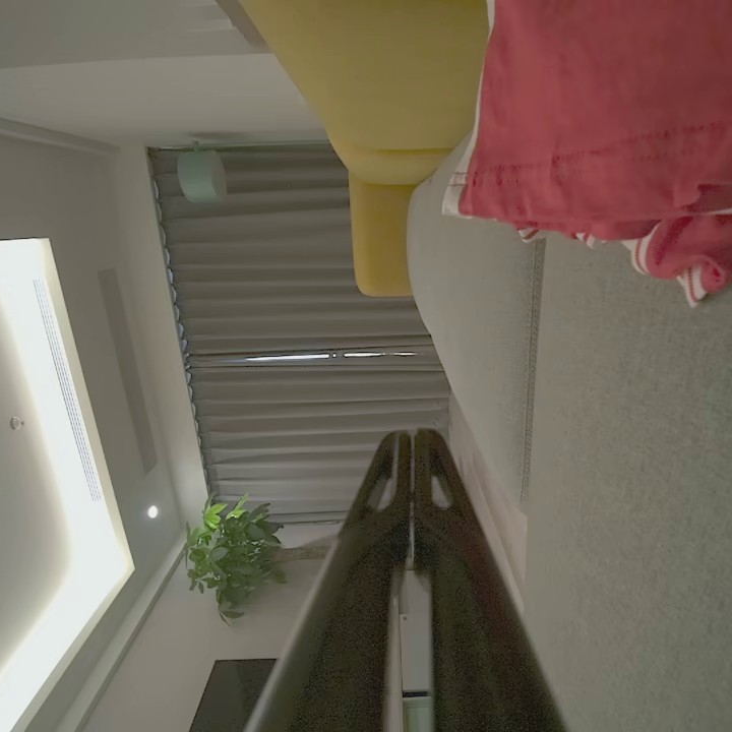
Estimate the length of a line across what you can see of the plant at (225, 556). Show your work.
Real size: about 69.5 cm
Edge pixels: (191, 584), (270, 521)
Size in pixels = sqrt((270 - 191)^2 + (584 - 521)^2) = 101 px
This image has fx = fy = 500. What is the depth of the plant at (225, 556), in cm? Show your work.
Distance = focal length * real size / size in pixels = 500 * 69.5 / 101 = 344.1 cm
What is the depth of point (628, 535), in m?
0.23
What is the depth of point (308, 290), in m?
3.62
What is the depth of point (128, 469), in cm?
349.2
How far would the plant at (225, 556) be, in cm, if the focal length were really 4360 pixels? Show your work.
Distance = focal length * real size / size in pixels = 4360 * 69.5 / 101 = 3000.2 cm
